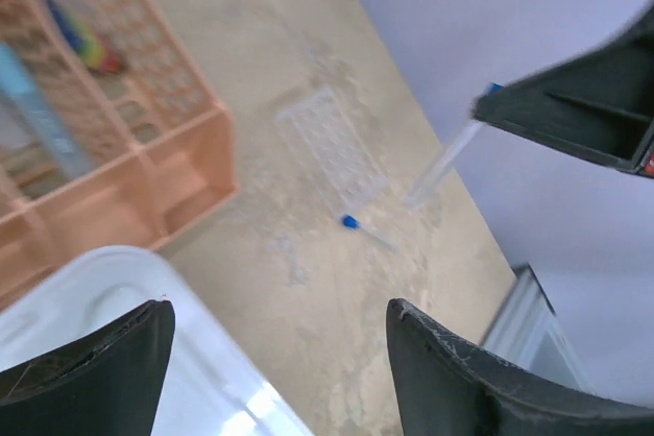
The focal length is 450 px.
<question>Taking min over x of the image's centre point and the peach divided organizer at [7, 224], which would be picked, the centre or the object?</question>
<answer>the object</answer>
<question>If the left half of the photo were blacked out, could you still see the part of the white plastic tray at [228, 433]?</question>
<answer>no</answer>
